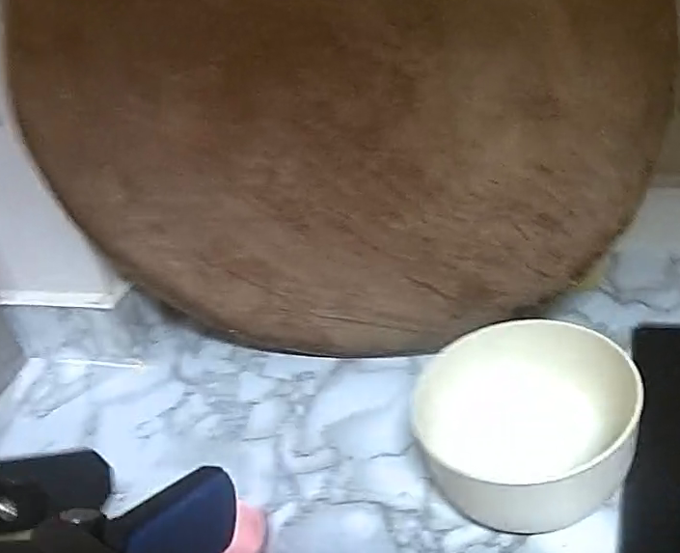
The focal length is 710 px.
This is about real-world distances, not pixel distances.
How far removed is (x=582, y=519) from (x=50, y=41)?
1.242 ft

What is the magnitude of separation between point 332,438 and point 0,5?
34.1 cm

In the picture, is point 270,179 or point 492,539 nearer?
point 492,539

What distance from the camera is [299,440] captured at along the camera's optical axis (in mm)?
424

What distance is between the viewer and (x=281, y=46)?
345 millimetres

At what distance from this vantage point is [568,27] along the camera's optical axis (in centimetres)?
30.4

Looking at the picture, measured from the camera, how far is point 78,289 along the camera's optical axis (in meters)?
0.516

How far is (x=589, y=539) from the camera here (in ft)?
1.042

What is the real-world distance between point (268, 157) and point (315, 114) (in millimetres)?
39

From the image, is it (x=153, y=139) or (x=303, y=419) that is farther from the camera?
(x=303, y=419)

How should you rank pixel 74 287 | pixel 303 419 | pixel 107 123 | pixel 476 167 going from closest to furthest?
1. pixel 476 167
2. pixel 107 123
3. pixel 303 419
4. pixel 74 287

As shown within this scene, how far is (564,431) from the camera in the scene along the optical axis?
0.375m

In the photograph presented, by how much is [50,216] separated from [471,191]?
296 mm

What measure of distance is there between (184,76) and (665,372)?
0.316 meters

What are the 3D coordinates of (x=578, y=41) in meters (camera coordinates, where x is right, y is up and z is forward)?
(0.106, 0.110, 0.306)

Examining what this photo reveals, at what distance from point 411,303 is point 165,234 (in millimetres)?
158

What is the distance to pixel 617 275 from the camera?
1.550 ft

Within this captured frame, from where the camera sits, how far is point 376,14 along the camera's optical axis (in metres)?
0.323

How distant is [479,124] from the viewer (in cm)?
34.7

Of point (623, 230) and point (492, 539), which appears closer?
point (492, 539)

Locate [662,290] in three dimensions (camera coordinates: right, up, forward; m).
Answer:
(0.215, -0.009, 0.448)

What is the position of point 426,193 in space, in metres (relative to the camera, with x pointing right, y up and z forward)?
(0.046, 0.044, 0.381)

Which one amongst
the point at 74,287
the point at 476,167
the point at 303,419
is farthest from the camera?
the point at 74,287
